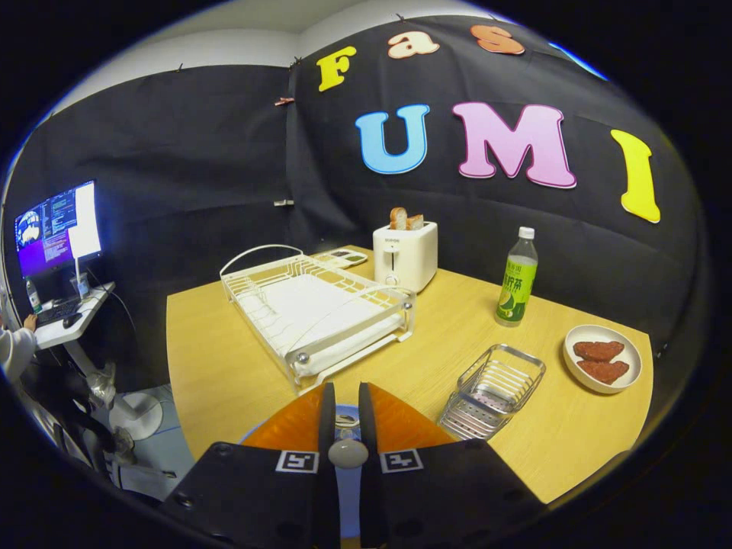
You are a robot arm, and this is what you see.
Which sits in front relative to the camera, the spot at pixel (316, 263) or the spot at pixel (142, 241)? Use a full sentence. The spot at pixel (316, 263) and the spot at pixel (142, 241) differ in depth, and the closer of them is the spot at pixel (316, 263).
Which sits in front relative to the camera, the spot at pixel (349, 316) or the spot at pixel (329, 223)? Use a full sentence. The spot at pixel (349, 316) and the spot at pixel (329, 223) differ in depth, and the closer of them is the spot at pixel (349, 316).
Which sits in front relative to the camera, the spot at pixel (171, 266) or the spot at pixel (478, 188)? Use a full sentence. The spot at pixel (171, 266) and the spot at pixel (478, 188) differ in depth, and the closer of them is the spot at pixel (478, 188).
